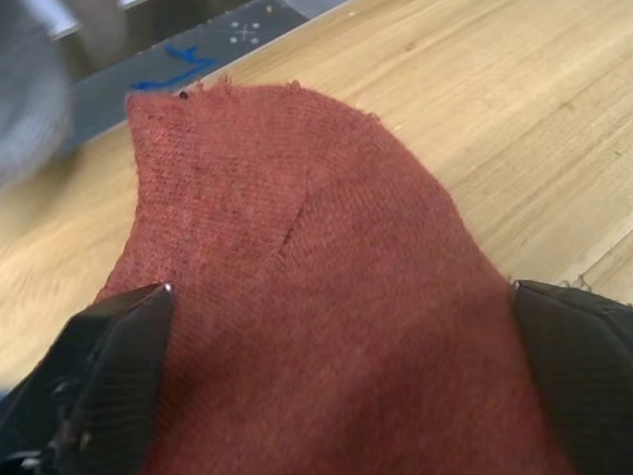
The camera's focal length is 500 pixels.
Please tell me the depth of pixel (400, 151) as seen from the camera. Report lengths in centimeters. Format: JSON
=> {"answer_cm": 12.2}
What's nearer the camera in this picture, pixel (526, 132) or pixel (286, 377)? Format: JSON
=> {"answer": "pixel (286, 377)"}
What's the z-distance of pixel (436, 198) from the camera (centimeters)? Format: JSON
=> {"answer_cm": 11.6}
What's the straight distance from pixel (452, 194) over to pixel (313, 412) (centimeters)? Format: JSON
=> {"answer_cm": 8.5}
